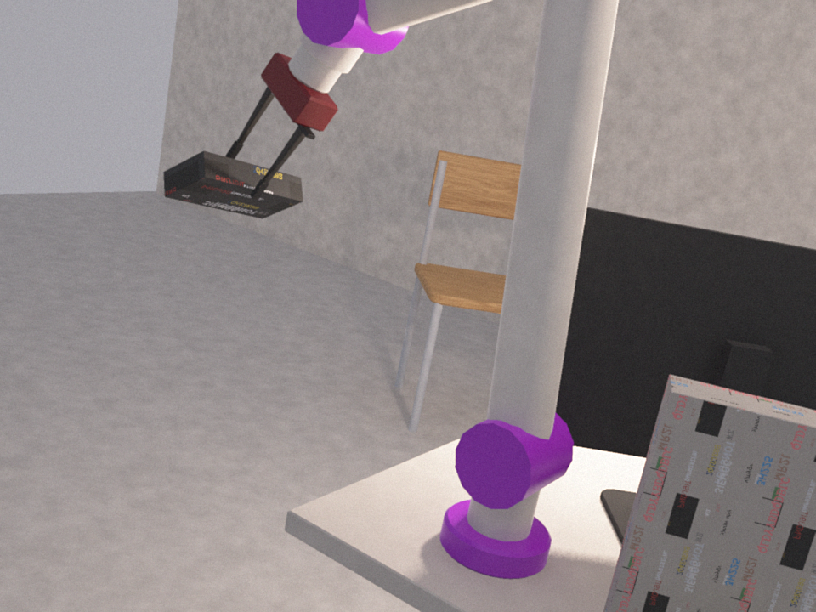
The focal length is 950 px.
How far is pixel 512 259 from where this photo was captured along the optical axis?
3.469ft

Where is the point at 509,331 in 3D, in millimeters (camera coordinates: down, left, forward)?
(29, -114, 1064)

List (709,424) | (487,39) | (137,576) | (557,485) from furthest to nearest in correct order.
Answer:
(487,39)
(137,576)
(557,485)
(709,424)

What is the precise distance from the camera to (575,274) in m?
1.059

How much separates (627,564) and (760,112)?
3.059m

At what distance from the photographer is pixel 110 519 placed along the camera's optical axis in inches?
86.83

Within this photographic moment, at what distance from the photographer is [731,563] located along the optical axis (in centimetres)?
94.6

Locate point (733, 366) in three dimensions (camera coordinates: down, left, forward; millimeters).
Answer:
(77, -411, 1202)

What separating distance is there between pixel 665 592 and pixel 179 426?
2.009 m

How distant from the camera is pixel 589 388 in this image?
123.3cm

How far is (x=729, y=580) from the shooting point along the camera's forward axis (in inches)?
37.41

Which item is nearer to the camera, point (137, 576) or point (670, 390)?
point (670, 390)

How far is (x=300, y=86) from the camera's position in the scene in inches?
48.10

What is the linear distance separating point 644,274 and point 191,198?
0.614 meters

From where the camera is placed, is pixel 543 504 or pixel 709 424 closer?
pixel 709 424

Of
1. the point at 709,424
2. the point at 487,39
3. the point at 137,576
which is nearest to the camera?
the point at 709,424

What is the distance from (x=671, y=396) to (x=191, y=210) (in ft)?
16.157

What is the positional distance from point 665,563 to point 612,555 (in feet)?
0.799

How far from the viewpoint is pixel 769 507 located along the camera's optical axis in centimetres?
92.5

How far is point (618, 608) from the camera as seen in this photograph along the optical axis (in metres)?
0.984

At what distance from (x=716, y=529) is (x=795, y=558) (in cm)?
7.9

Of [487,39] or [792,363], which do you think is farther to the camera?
[487,39]

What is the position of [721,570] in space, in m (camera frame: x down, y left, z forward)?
(0.265, -0.313, 0.950)
